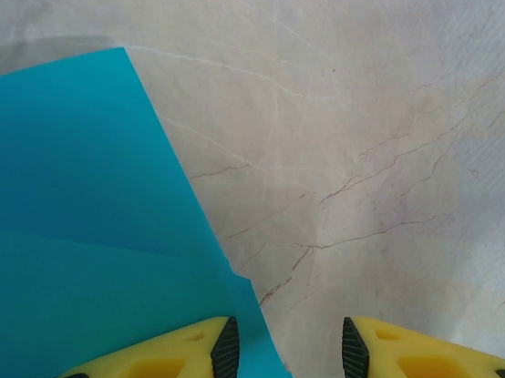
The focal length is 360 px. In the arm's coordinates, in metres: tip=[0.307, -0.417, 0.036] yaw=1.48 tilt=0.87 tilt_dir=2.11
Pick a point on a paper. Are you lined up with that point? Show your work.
Paper: at (91, 207)
Going straight down, the gripper lands at: (254, 322)
Gap right in the picture ≈ -0.043 m
Gap up in the picture ≈ 0.034 m
Picture right, in the arm's axes = (cos(yaw), sin(yaw)) = (cos(1.48), sin(1.48)) = (0.091, 0.996)
Picture up, in the arm's axes = (-sin(yaw), cos(yaw)) = (-0.996, 0.091)
Move = gap right × picture right + gap up × picture up = -0.043 × (0.091, 0.996) + 0.034 × (-0.996, 0.091) = (-0.038, -0.040) m
Goal = tip + move = (0.307, -0.417) + (-0.038, -0.040) = (0.269, -0.457) m
Distance to move = √((-0.038)² + (-0.040)²) = 0.055 m
Lined up (within 0.02 m)? 0.055 ≥ 0.02, so no
